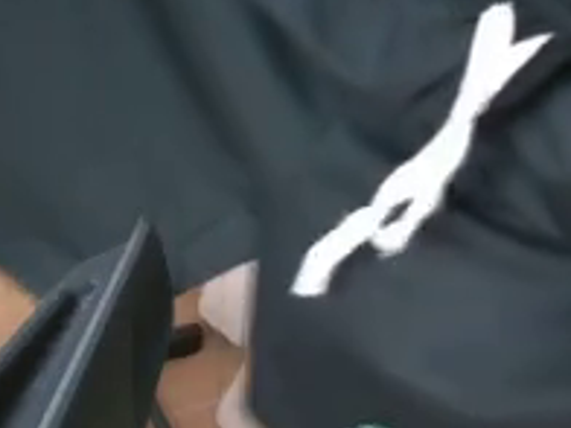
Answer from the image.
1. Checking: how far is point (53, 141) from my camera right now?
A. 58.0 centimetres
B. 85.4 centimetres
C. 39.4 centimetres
A
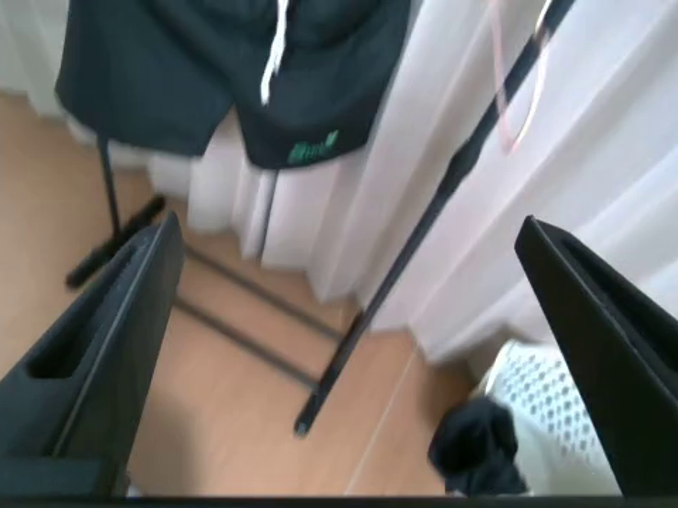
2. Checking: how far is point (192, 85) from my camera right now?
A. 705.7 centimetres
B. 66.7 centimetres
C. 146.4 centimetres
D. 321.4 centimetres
B
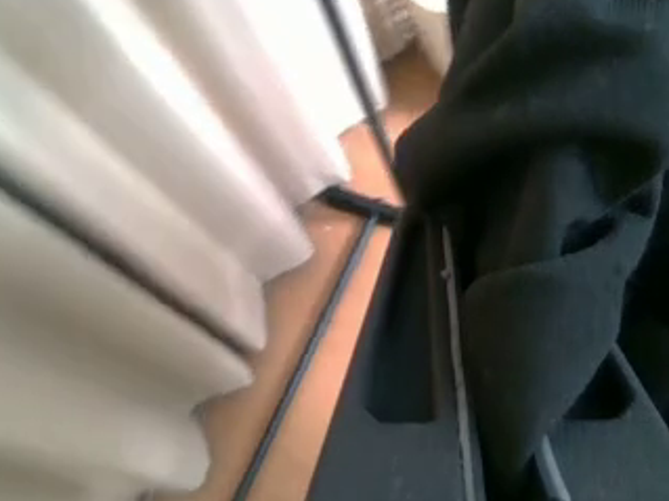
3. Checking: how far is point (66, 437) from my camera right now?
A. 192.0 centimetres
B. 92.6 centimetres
B
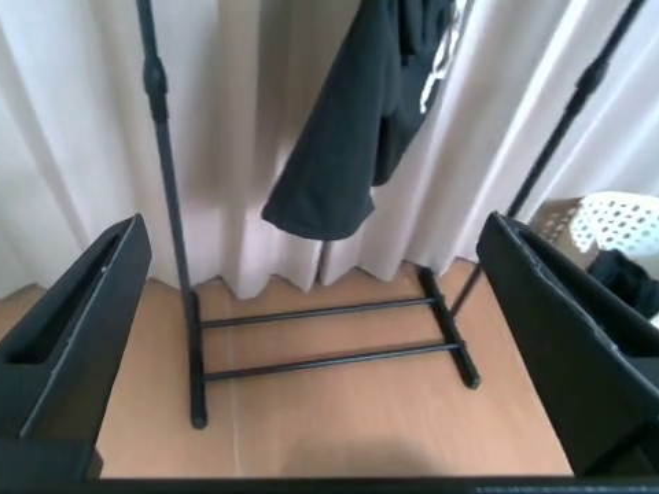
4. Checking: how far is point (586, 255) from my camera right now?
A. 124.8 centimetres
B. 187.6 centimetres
A
